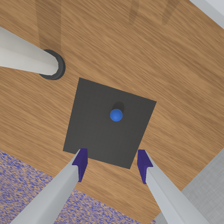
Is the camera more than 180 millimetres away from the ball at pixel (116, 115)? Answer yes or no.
yes
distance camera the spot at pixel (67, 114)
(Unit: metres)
The depth is 0.38 metres.
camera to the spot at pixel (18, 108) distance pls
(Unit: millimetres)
It's roughly 377 millimetres from the lens.
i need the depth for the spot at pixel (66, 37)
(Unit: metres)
About 0.33 metres.
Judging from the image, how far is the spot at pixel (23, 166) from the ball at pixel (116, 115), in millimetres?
Around 1766 millimetres, point to point.
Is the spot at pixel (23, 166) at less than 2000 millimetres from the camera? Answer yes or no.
yes
